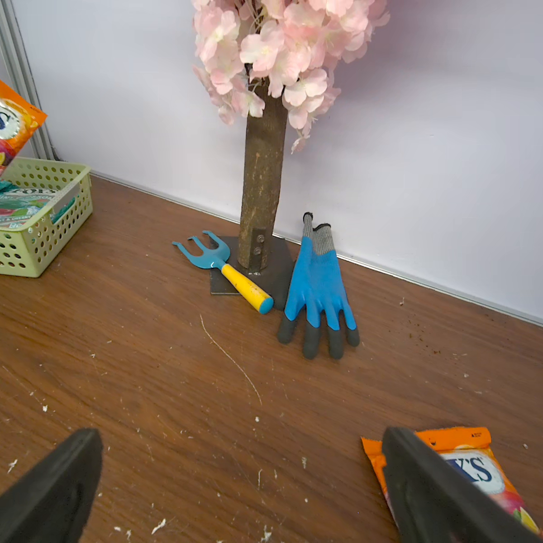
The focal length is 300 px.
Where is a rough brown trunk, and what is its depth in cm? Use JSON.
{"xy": [265, 130], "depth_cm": 36.4}
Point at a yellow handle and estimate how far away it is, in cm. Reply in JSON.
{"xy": [256, 297], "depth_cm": 42.4}
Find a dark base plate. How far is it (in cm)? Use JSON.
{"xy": [274, 278], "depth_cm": 49.4}
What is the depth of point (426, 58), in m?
0.381
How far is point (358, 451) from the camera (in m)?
0.314
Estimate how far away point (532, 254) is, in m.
0.444
